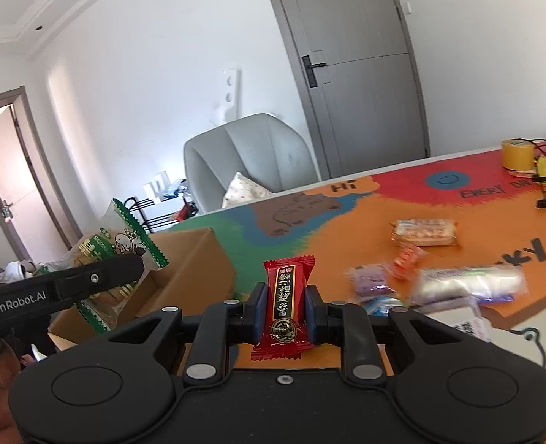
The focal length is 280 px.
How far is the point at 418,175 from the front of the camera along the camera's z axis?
1.720ft

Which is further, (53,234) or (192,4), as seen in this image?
(53,234)

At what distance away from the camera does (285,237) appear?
1.562 feet

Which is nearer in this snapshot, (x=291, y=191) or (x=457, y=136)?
(x=291, y=191)

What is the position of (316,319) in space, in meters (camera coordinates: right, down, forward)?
(0.015, 0.034, 0.094)

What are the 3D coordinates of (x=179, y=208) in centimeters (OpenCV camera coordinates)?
(-76.6, -11.0, 224.0)

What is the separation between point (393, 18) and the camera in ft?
4.80

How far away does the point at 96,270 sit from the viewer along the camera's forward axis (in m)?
0.13

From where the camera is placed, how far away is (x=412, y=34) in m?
1.42

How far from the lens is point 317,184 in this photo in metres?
0.64

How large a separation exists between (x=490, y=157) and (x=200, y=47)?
192.9 centimetres

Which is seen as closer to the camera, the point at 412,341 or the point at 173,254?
the point at 412,341

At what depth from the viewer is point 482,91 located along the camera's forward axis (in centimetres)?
92.5

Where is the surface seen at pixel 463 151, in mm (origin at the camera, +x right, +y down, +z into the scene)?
(1083, -407, 1317)

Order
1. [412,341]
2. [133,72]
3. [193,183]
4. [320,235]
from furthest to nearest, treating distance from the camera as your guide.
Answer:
[133,72]
[193,183]
[320,235]
[412,341]

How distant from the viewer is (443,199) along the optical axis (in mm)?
419

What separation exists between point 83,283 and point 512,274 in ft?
1.13

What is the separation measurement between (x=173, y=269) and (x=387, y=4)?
209.7cm

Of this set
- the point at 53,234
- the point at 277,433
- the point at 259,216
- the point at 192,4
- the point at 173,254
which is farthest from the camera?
the point at 53,234

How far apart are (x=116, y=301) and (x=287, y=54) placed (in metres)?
1.95

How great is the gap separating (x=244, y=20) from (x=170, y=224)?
1729 mm

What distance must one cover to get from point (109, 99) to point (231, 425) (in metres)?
2.56

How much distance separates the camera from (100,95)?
191.4 centimetres
